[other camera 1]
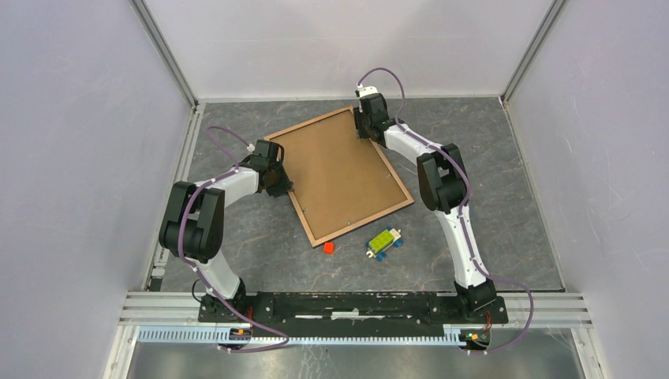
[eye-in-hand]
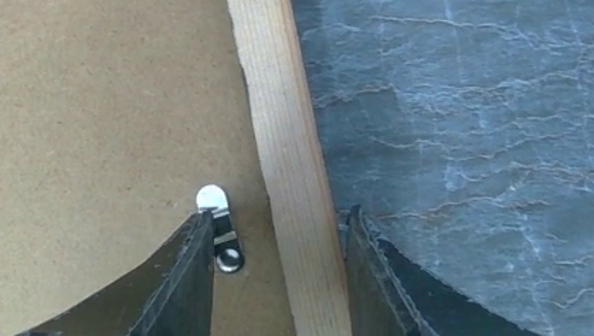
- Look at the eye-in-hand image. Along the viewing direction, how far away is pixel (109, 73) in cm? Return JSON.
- {"value_cm": 16.4}
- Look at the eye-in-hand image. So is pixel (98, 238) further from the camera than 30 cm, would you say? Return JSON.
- {"value": false}
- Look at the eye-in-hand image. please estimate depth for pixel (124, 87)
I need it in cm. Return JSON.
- {"value_cm": 16.4}
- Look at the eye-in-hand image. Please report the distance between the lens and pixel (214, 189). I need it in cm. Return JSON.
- {"value_cm": 16.1}
